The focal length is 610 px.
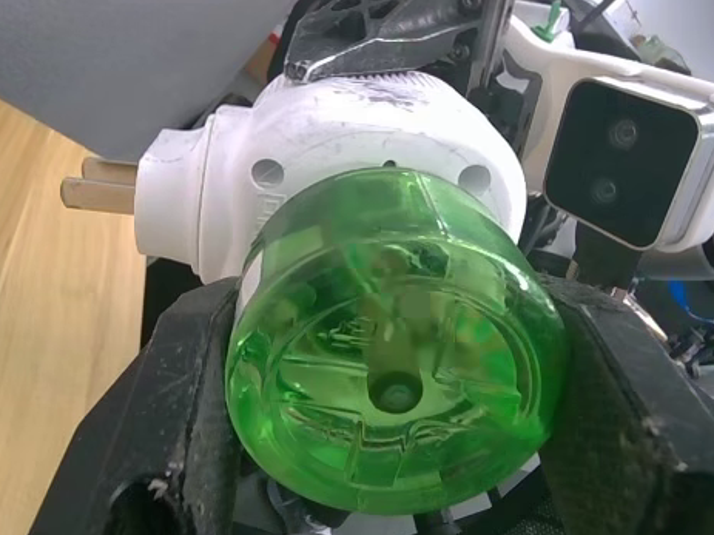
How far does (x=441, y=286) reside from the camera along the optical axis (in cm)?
7.2

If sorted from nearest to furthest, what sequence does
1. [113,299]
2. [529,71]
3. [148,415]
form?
1. [148,415]
2. [529,71]
3. [113,299]

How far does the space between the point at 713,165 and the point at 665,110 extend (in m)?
0.020

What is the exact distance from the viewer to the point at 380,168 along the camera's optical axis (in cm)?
9.8

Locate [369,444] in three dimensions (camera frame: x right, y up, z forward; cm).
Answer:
(0.2, -2.3, 8.2)

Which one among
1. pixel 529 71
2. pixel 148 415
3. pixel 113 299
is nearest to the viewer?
pixel 148 415

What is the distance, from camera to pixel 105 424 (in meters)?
0.062

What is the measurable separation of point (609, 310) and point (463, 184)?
0.039m

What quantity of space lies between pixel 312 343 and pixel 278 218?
0.083ft

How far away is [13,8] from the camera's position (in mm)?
667

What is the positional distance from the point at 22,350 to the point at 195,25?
57.9 centimetres

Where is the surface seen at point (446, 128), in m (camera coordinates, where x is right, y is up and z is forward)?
(0.015, 0.023, 0.103)

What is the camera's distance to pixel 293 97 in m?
0.107

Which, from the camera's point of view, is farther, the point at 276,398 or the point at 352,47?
the point at 352,47

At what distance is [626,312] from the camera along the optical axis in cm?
7.6

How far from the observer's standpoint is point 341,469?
3.25 inches

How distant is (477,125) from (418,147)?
1.2cm

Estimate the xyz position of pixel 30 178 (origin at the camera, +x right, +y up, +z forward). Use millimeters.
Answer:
(-244, 67, 442)

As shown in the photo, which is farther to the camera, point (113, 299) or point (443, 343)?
point (113, 299)

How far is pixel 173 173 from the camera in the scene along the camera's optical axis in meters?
0.117

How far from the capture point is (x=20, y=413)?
12.54 inches

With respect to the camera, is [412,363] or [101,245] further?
[101,245]

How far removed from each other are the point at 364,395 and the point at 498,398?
0.66 inches
